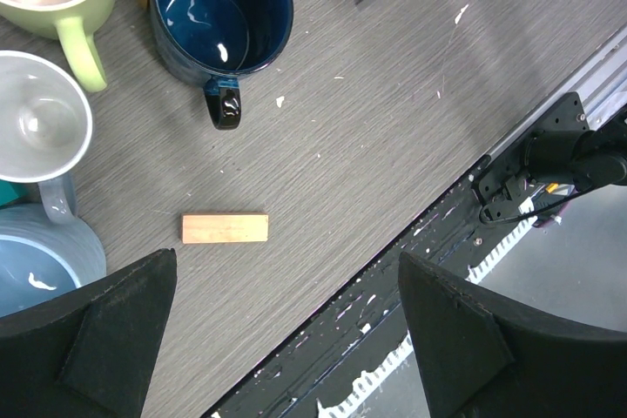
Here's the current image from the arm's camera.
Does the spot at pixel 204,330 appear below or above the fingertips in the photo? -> Below.
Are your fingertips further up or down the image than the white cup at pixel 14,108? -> Down.
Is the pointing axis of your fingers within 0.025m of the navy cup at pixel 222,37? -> No.
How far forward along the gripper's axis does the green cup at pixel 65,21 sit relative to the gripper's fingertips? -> Roughly 0.123m.
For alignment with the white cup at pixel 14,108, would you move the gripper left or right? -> Left.
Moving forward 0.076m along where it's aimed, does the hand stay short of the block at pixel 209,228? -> Yes.
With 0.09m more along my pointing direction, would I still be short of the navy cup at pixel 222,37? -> Yes.
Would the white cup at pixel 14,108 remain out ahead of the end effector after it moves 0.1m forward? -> Yes.
